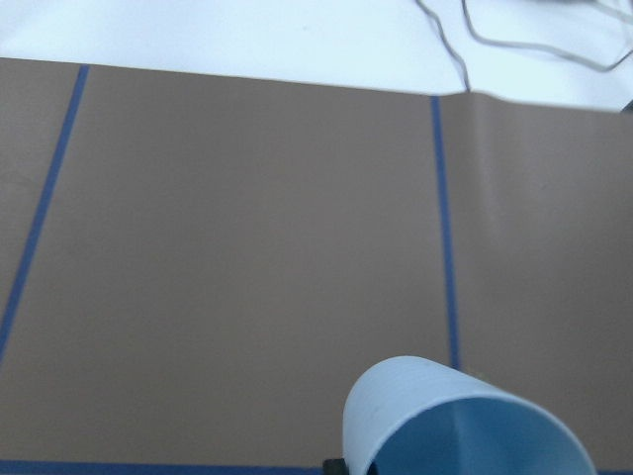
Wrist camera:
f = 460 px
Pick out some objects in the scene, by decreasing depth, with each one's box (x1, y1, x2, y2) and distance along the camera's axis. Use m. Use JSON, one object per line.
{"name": "gray cable", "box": [461, 0, 633, 73], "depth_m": 0.785}
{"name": "gray cable", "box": [415, 0, 471, 91], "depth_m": 0.778}

